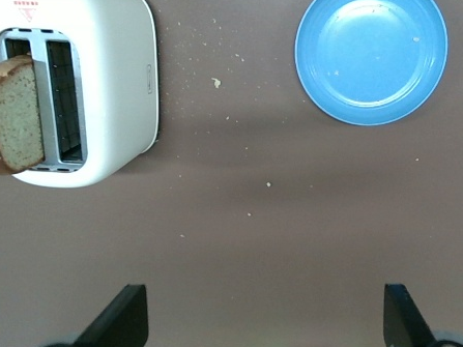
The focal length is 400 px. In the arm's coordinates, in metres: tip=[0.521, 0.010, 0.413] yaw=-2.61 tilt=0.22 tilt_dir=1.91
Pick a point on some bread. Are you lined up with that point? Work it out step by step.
Bread: pixel (2, 97)
Spot straight below the gripper: (297, 94)
Offset right in the image ≈ -0.263 m
Offset up in the image ≈ 0.042 m
Image right, in the arm's axes = (cos(yaw), sin(yaw)) = (cos(-2.61), sin(-2.61)) = (-0.862, -0.507)
Image up, in the arm's axes = (-sin(yaw), cos(yaw)) = (0.507, -0.862)
Move = offset right · image right + offset up · image up = -0.263 · (-0.862, -0.507) + 0.042 · (0.507, -0.862) = (0.248, 0.097) m
Goal = tip + move = (0.521, 0.010) + (0.248, 0.097) = (0.769, 0.107) m
Distance to move = √(0.248² + 0.097²) = 0.266 m
Lined up (within 0.02 m)? 0.266 ≥ 0.02, so no
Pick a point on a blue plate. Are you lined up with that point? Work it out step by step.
Blue plate: pixel (373, 35)
Spot straight below the gripper: (297, 94)
Offset right in the image ≈ 0.103 m
Offset up in the image ≈ 0.079 m
Image right, in the arm's axes = (cos(yaw), sin(yaw)) = (cos(-2.61), sin(-2.61)) = (-0.862, -0.507)
Image up, in the arm's axes = (-sin(yaw), cos(yaw)) = (0.507, -0.862)
Move = offset right · image right + offset up · image up = 0.103 · (-0.862, -0.507) + 0.079 · (0.507, -0.862) = (-0.049, -0.120) m
Goal = tip + move = (0.521, 0.010) + (-0.049, -0.120) = (0.472, -0.110) m
Distance to move = √((-0.049)² + (-0.120)²) = 0.130 m
Lined up (within 0.02 m)? 0.130 ≥ 0.02, so no
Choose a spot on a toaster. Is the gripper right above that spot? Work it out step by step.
Toaster: pixel (85, 28)
Spot straight below the gripper: (297, 94)
Offset right in the image ≈ -0.202 m
Offset up in the image ≈ 0.100 m
Image right, in the arm's axes = (cos(yaw), sin(yaw)) = (cos(-2.61), sin(-2.61)) = (-0.862, -0.507)
Image up, in the arm's axes = (-sin(yaw), cos(yaw)) = (0.507, -0.862)
Move = offset right · image right + offset up · image up = -0.202 · (-0.862, -0.507) + 0.100 · (0.507, -0.862) = (0.225, 0.016) m
Goal = tip + move = (0.521, 0.010) + (0.225, 0.016) = (0.746, 0.026) m
Distance to move = √(0.225² + 0.016²) = 0.226 m
Lined up (within 0.02 m)? 0.226 ≥ 0.02, so no
